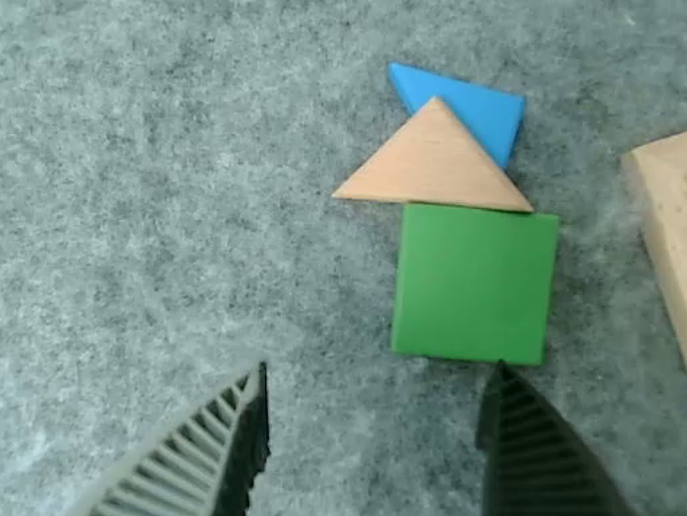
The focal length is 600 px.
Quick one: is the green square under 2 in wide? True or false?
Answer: True
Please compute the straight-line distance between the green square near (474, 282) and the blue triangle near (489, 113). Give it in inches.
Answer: 1.5
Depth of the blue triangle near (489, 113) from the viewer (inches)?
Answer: 5.3
